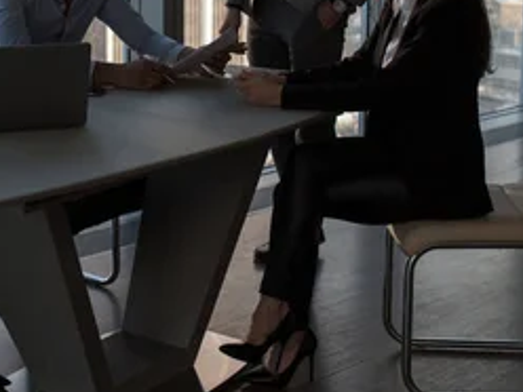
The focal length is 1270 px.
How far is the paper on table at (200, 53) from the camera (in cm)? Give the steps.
Edges: (171, 72), (237, 37)
Physical size ≈ 20.6 cm
Size in pixels = √((237 - 171)² + (72 - 37)²) = 75 px
Distance = focal length · physical size / size in pixels = 1270 · 20.6 / 75 = 348.8 cm
